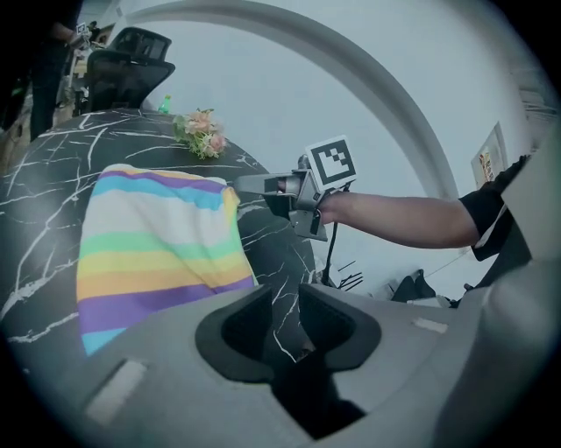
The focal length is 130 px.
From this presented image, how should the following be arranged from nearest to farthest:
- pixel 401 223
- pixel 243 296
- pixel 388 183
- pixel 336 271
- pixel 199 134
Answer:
pixel 243 296
pixel 401 223
pixel 199 134
pixel 388 183
pixel 336 271

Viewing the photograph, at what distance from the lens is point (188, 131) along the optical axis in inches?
10.57

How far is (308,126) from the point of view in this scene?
65.7cm

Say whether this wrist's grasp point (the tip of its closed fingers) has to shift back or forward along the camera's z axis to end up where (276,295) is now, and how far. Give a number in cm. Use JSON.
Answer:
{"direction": "forward", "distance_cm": 10.8}

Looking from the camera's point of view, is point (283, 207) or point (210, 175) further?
point (210, 175)

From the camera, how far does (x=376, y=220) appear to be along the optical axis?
202 mm

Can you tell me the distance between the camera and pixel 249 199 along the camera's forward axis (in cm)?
34.6

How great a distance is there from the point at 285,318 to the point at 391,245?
105.0cm

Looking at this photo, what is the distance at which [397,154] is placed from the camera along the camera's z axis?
1.959 feet

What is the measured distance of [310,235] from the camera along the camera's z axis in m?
0.222

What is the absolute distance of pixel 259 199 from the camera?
1.247 feet

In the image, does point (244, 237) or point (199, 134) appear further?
point (199, 134)

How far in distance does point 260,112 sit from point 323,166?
78.8 centimetres

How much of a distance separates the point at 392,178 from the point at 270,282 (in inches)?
35.90

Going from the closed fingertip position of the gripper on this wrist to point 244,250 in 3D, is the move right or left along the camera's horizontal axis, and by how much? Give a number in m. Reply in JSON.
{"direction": "left", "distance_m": 0.077}

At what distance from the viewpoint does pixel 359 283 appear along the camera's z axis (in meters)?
1.062

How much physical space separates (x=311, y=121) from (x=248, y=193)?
0.619 meters

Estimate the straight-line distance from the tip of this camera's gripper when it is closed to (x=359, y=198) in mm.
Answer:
184

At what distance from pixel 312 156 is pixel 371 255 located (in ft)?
3.535

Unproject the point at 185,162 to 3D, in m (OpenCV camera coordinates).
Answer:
(-0.234, -0.140, 0.263)

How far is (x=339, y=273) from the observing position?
104.5cm

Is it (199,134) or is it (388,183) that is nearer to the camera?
(199,134)

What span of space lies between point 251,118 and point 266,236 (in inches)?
31.21

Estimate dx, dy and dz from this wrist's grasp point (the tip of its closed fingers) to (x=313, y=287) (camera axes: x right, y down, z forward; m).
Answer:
(0.016, 0.000, -0.014)

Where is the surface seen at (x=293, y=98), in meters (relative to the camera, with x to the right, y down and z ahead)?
(0.060, -0.692, 0.594)

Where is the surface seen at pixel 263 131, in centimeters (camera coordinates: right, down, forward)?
(-11.8, -54.3, 72.1)

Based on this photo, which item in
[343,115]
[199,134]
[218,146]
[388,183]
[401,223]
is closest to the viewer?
[401,223]
